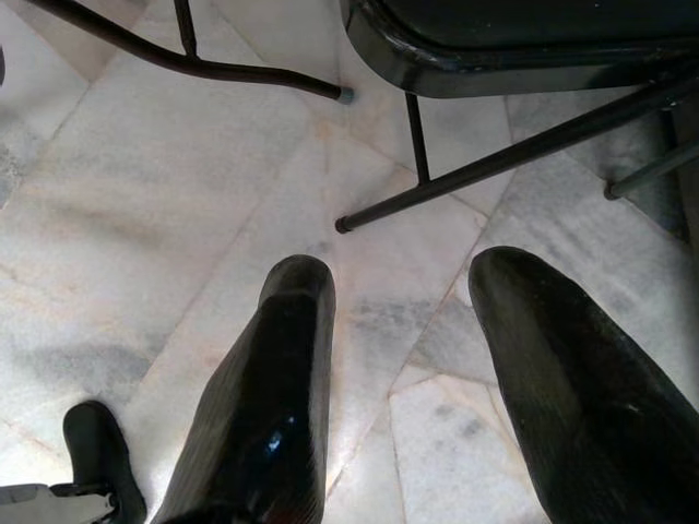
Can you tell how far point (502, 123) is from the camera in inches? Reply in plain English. Depth: 27.8 inches.
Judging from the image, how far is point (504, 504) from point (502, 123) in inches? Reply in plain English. 23.0 inches
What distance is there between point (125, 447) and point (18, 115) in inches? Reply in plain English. Estimated: 20.8 inches.
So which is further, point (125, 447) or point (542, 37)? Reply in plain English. Point (125, 447) is the farther one.
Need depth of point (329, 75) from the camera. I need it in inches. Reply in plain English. The depth is 27.4 inches.
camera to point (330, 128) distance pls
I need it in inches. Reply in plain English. I'd estimate 27.0 inches.
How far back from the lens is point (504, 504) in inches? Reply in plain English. The camera is 25.4 inches from point (504, 504).
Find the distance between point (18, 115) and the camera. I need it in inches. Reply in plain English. 26.4 inches from the camera.
